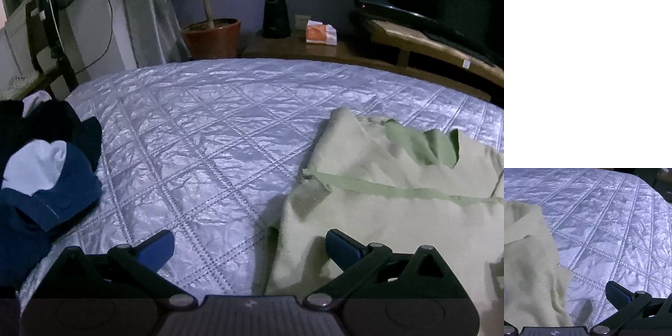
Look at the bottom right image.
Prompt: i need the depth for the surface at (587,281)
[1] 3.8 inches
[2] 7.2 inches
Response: 2

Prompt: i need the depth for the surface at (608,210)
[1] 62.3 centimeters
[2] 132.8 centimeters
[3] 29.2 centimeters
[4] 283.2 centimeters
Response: 3

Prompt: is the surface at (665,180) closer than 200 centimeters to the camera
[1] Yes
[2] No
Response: 1

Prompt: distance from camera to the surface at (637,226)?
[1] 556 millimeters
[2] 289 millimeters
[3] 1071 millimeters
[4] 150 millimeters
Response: 2

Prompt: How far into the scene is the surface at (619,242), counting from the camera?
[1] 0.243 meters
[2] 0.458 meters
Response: 1

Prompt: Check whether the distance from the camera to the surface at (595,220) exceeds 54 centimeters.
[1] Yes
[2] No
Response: 2

